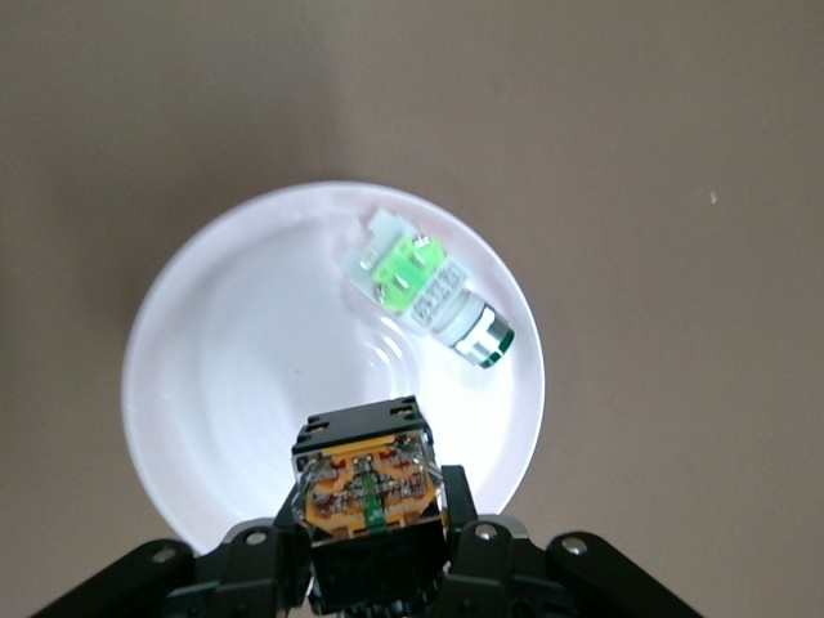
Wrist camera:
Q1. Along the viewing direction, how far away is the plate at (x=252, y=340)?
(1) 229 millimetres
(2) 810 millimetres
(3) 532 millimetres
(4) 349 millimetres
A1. 1

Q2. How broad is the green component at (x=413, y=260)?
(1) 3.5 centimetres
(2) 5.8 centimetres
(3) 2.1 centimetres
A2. 3

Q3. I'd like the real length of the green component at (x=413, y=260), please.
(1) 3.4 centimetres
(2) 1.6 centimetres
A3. 1

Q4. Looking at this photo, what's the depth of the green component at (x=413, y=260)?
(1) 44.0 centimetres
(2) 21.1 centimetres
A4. 2

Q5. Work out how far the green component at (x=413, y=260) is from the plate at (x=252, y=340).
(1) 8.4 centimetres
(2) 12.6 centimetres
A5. 1

